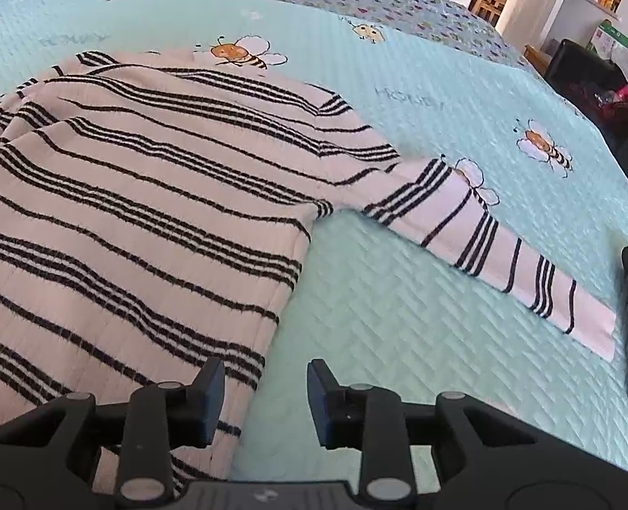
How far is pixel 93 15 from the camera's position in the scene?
2.120 feet

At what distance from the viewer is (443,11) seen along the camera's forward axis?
1.272 metres

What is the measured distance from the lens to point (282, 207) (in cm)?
38.1

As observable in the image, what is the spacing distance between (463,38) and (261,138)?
964mm

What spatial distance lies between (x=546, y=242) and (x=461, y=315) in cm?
22.4

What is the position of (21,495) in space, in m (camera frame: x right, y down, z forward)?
(-0.043, 0.036, 0.044)

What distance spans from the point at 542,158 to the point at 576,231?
186 millimetres

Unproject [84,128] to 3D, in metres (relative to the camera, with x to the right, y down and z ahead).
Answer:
(-0.246, -0.142, 0.393)

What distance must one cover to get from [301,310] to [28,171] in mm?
291

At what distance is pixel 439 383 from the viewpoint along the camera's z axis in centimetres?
31.6

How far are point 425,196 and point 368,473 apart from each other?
1.326 feet

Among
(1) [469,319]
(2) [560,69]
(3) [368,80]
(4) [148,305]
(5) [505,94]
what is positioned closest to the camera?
(4) [148,305]

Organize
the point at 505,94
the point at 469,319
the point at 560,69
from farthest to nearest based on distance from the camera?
the point at 560,69
the point at 505,94
the point at 469,319

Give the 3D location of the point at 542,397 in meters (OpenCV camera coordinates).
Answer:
(0.213, 0.126, 0.329)

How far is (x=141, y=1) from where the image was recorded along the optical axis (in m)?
0.731

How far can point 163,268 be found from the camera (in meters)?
0.305

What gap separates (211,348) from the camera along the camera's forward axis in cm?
27.4

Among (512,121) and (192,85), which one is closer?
(192,85)

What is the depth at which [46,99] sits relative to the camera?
0.392 meters

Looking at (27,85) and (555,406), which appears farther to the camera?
(27,85)

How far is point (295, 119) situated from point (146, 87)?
0.187 meters

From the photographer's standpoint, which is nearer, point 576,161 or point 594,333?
point 594,333

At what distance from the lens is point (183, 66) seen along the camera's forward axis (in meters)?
0.508
